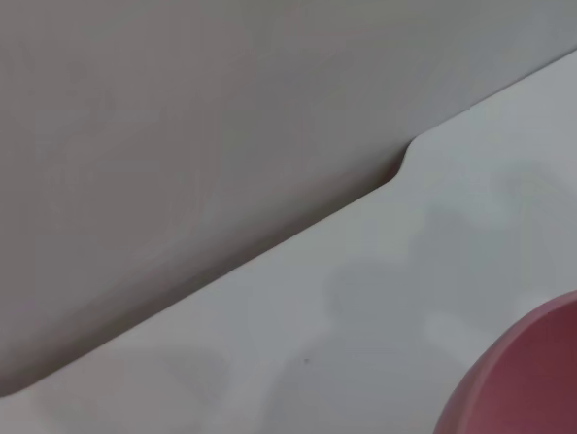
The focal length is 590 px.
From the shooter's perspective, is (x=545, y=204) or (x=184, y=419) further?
(x=545, y=204)

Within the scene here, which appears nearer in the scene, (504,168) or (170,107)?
(170,107)

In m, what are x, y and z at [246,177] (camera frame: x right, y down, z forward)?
(-0.027, -0.025, 0.374)

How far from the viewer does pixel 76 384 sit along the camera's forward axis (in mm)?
342

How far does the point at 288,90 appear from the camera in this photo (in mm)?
339

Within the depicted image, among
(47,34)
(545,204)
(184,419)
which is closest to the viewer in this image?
(47,34)

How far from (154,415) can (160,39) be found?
0.205 m

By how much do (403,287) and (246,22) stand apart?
0.681 feet

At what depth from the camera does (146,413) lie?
335 millimetres

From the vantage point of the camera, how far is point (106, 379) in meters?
0.346

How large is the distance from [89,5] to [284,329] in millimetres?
224

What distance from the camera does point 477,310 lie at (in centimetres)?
39.6

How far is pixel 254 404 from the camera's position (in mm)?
344

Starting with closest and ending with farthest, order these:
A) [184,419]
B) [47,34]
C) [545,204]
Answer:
[47,34] < [184,419] < [545,204]

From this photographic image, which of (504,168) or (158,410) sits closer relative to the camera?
(158,410)

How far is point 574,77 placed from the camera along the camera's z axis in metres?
0.556

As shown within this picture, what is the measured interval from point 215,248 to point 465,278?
174 millimetres

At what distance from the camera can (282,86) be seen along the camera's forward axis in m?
0.334

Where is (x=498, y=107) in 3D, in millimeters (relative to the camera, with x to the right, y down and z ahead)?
(182, -95, 523)

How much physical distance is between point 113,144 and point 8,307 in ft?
0.365

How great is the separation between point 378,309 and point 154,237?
0.497ft

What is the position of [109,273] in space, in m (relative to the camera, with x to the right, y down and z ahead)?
(-0.107, 0.034, 0.353)

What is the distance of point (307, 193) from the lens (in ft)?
1.442
